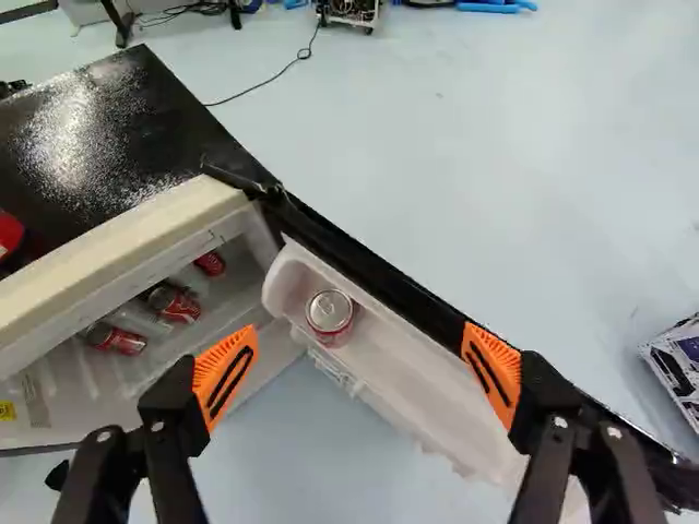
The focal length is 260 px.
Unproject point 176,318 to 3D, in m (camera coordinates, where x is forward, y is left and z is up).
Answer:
(0.564, 0.397, -0.098)

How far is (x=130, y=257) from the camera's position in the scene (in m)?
0.25

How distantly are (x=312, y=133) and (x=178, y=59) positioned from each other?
1327 mm

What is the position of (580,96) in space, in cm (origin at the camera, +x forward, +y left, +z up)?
(184.0, -160.2, 128.1)

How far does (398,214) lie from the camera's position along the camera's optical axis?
51.15 inches

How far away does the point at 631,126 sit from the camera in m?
1.71

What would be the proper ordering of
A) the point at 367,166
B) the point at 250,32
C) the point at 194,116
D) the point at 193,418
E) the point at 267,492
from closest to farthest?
the point at 193,418 < the point at 194,116 < the point at 267,492 < the point at 367,166 < the point at 250,32

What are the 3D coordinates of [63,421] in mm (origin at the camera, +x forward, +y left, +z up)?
(376, 447, -225)

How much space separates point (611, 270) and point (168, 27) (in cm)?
353.2

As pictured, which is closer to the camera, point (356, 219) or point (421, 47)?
point (356, 219)

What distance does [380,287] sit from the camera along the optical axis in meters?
0.25

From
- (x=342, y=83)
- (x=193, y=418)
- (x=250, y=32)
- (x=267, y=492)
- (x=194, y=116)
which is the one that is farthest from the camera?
(x=250, y=32)

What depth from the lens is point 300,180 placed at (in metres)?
1.38

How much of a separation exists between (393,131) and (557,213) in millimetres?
1016

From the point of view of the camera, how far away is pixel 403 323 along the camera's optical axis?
0.25 meters

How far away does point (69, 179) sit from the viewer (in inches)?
11.08

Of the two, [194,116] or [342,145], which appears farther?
[342,145]

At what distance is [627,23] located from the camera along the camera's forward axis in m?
2.44

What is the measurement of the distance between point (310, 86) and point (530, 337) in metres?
1.98

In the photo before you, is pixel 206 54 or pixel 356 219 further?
pixel 206 54

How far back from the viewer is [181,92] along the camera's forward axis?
354 millimetres

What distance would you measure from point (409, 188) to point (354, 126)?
0.58 metres

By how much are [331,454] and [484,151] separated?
1698 mm
